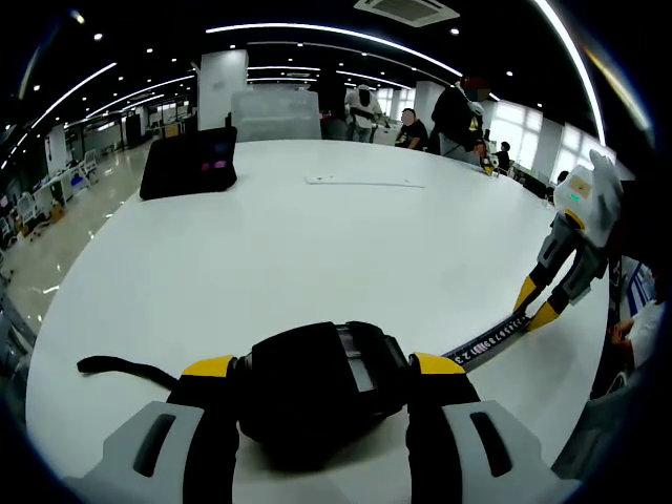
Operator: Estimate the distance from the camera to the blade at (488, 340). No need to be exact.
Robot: about 155 mm
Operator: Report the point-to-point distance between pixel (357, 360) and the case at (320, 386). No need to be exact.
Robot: about 16 mm
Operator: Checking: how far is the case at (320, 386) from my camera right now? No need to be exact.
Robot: about 64 mm
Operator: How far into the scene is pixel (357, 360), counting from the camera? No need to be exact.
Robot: about 71 mm
